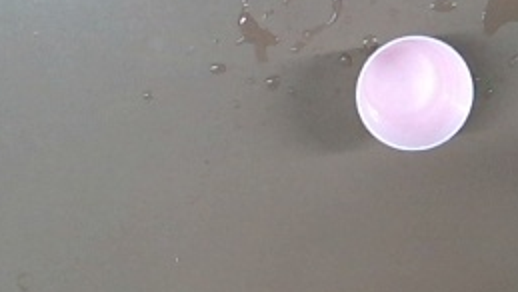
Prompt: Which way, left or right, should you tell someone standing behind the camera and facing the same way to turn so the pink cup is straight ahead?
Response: Right.

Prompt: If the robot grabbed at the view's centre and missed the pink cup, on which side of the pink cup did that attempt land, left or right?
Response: Left.

